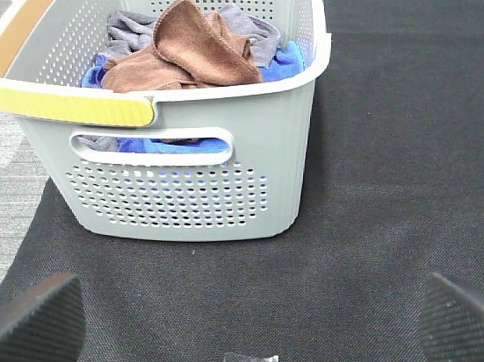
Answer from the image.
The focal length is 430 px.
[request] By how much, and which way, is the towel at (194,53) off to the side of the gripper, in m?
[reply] Something like 0.054 m left.
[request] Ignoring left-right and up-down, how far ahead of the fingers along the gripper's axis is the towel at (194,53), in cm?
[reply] About 35.5 cm along the axis.
